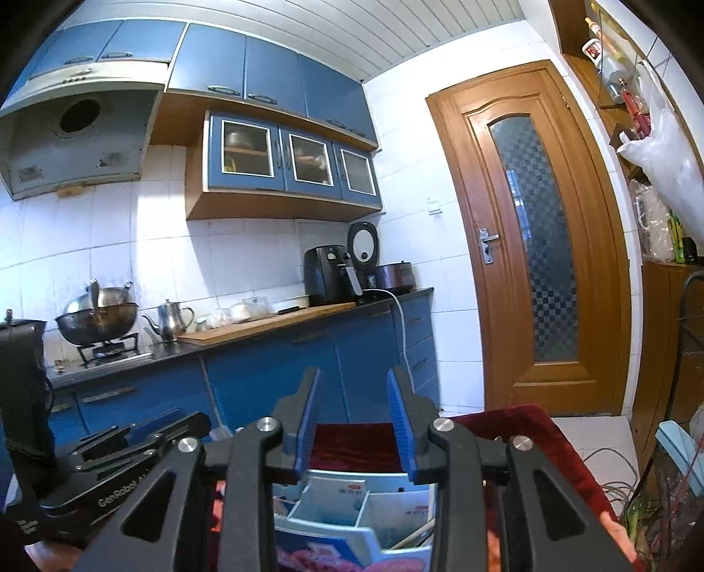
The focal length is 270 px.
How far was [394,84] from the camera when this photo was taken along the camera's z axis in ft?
4.456

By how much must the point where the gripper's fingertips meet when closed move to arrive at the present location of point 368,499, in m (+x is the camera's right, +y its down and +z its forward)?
(0.013, 0.136, 0.066)

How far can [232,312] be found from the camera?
0.997 metres

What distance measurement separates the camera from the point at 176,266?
993 millimetres

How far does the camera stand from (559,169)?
89.0 cm

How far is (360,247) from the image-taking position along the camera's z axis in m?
1.566

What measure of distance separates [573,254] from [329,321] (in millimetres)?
1168

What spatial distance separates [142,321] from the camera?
85.8 centimetres

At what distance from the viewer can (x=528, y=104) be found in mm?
880

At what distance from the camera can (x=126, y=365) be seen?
455mm

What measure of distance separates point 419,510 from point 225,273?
1232 millimetres

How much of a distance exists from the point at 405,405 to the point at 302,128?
1.455 meters

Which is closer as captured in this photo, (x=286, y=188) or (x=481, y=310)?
(x=286, y=188)

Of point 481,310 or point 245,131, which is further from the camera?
point 481,310

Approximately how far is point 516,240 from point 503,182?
0.983ft

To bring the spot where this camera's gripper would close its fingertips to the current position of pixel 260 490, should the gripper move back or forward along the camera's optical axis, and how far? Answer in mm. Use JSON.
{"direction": "back", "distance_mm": 76}

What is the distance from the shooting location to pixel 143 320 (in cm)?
86.0

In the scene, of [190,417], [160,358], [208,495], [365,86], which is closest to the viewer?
[208,495]

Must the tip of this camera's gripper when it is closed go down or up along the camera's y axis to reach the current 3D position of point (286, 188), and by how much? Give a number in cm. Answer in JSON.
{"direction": "up", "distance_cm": 55.1}

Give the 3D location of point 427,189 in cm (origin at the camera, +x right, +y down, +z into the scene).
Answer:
(43.1, -66.6, 140.5)

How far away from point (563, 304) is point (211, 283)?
1675 mm

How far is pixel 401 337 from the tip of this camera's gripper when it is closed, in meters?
1.180

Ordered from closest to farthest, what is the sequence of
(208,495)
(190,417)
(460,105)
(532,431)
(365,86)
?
(208,495) < (190,417) < (532,431) < (460,105) < (365,86)

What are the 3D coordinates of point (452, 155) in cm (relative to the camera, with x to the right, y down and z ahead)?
(54.6, -82.4, 124.0)

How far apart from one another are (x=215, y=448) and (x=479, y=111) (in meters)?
1.659

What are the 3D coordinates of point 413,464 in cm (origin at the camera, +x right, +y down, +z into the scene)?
(1.9, 4.9, 7.1)

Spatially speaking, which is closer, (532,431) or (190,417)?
(190,417)
